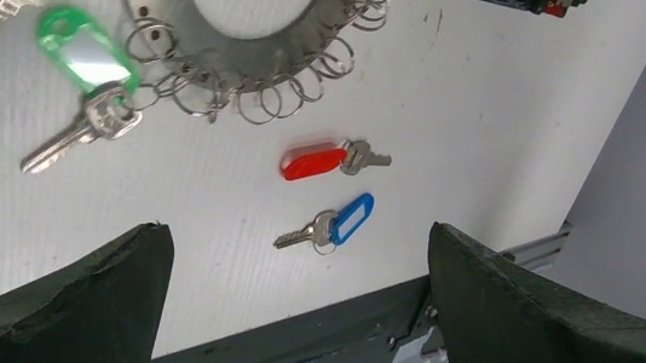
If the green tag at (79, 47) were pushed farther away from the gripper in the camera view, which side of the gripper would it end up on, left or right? left
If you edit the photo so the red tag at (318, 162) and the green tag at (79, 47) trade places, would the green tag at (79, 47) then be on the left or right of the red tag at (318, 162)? right
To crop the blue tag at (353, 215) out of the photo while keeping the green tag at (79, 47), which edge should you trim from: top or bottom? bottom
